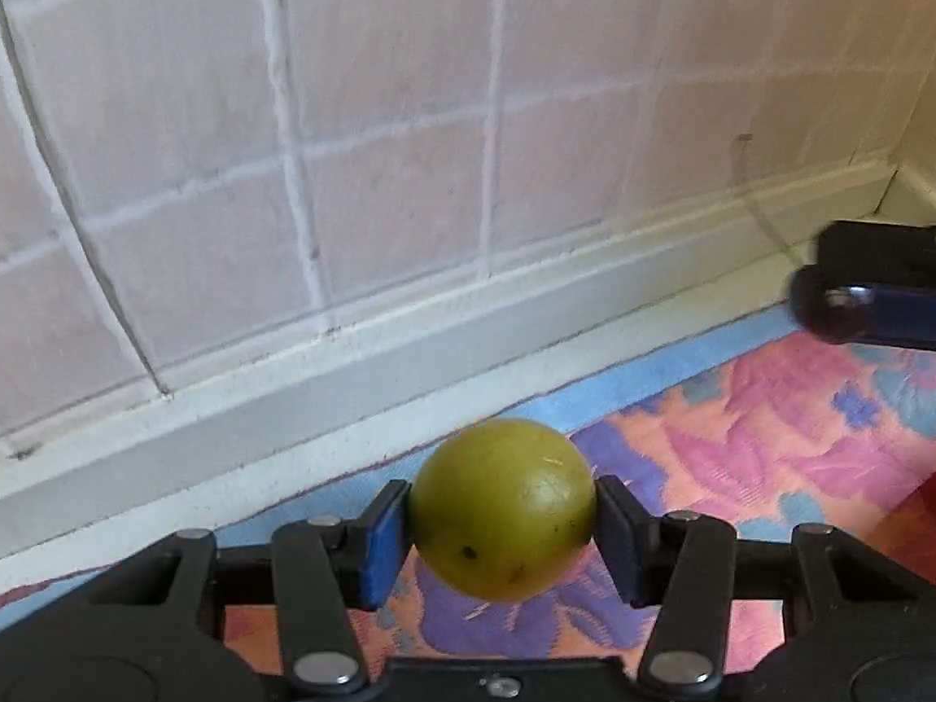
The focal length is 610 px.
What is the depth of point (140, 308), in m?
0.189
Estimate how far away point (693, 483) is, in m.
0.253
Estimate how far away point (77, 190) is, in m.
0.147
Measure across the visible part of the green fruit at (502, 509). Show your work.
Actual size ≈ 4.4 cm
Opposite edges: (437, 574), (570, 442)
Size in pixels = √((570 - 437)² + (574 - 442)²) = 187 px
